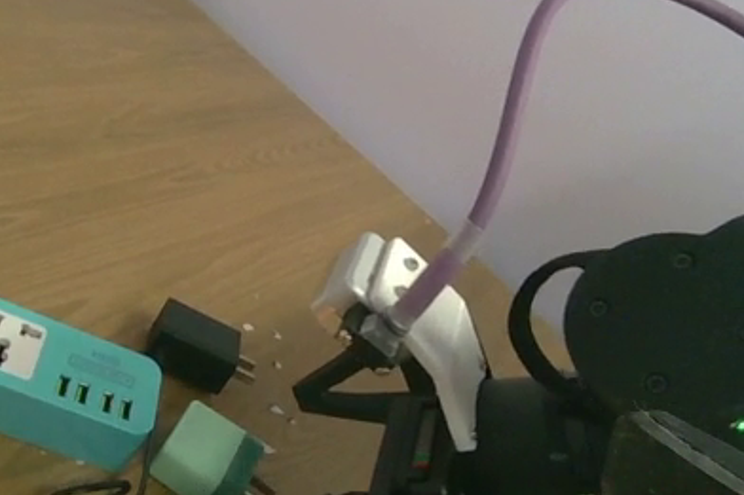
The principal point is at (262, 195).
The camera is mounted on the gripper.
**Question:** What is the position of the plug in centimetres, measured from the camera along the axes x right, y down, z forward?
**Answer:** (-3.8, 8.2, 41.3)

